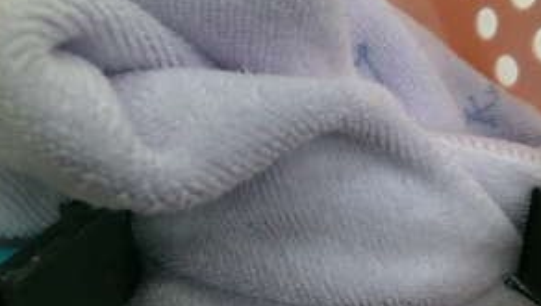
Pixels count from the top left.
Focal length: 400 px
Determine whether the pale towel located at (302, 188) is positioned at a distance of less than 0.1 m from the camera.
yes
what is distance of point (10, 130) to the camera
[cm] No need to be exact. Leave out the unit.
6
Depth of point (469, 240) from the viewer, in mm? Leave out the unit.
79
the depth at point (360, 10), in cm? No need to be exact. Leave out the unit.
9
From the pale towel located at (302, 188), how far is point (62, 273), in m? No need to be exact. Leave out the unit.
0.04
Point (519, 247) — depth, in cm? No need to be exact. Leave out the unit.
9
